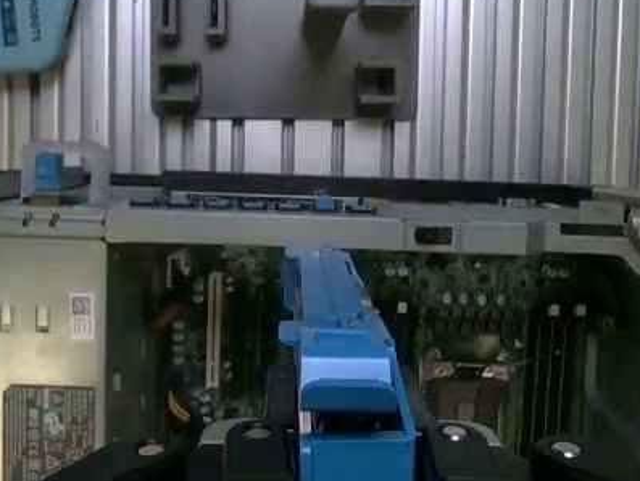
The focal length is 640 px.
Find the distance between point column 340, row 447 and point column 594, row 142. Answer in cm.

The distance is about 46.0 cm.

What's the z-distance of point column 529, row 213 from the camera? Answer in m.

Maybe 0.389 m.

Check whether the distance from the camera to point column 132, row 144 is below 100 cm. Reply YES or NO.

YES

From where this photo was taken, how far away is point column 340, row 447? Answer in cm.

I'd estimate 11.3 cm.

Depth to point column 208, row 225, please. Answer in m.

0.330 m or so.

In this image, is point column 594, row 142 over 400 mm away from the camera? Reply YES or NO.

YES

